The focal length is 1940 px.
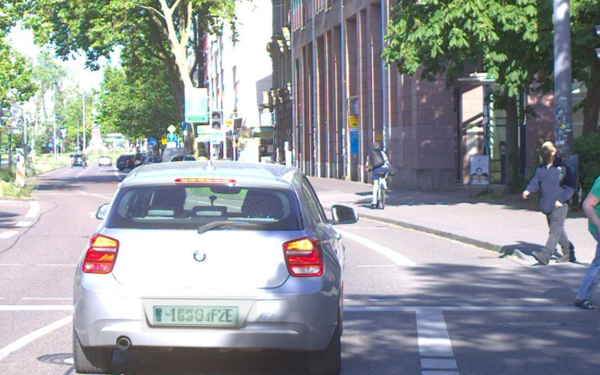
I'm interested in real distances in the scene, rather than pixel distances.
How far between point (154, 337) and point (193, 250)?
1.94 ft

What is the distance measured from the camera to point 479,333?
1625 cm

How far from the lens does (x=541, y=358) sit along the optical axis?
14.3 metres

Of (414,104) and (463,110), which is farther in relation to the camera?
(414,104)

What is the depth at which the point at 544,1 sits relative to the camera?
43416mm

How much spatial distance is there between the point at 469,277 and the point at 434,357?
9160 millimetres

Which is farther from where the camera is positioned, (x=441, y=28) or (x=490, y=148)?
(x=490, y=148)

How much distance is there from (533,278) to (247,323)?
38.5 ft

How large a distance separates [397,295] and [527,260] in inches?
270

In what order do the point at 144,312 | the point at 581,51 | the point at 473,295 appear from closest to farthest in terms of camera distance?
the point at 144,312 < the point at 473,295 < the point at 581,51

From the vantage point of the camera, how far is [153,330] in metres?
12.1

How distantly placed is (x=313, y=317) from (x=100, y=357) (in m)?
1.53

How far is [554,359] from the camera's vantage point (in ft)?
46.9

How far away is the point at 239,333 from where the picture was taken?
12.1m

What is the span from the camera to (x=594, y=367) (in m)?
13.7

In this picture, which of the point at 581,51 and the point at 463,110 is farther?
the point at 463,110

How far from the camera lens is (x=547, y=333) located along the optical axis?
53.3ft

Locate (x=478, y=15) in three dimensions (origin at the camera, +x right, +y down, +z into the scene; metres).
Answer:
(3.99, -3.82, 43.63)

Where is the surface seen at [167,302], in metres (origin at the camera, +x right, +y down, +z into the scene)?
(-0.83, 0.71, 12.12)

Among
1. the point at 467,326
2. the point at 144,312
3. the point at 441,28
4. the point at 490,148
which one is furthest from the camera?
the point at 490,148

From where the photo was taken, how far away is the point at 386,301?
64.5ft

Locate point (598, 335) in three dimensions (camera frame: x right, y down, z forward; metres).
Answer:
(2.48, 1.22, 16.21)

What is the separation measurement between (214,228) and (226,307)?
20.5 inches
